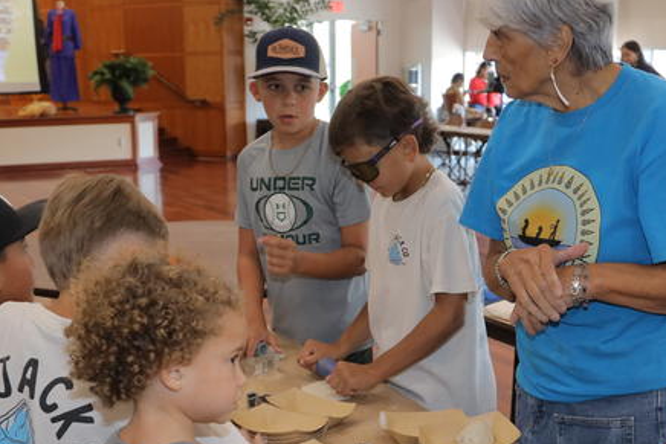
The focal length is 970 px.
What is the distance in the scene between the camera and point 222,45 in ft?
49.2

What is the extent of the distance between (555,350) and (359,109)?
73cm

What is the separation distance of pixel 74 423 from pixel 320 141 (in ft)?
4.86

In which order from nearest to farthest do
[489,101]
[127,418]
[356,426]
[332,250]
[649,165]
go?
[127,418] < [649,165] < [356,426] < [332,250] < [489,101]

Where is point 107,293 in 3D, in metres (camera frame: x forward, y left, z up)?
(1.23, 0.28, -0.09)

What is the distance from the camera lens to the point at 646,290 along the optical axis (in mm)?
1691

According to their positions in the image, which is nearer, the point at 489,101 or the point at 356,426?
the point at 356,426

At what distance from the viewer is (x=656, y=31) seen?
500 inches

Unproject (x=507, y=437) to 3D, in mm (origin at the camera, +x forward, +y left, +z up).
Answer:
(1845, -342, -420)

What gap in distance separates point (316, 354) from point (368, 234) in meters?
0.37

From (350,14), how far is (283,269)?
13957 mm

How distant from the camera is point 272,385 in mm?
2367

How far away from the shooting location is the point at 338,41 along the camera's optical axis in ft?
53.7

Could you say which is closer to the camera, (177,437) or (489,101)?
(177,437)

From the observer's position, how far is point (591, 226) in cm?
180

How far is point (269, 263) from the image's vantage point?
259cm

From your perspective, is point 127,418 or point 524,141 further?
point 524,141

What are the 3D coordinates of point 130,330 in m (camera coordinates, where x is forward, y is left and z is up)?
(1.19, 0.25, -0.13)

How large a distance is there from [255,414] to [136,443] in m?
0.87

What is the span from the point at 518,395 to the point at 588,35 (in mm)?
823

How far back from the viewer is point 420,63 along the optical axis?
16051mm

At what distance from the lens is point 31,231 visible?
1.99 metres

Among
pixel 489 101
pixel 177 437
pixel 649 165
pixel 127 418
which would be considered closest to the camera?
pixel 177 437
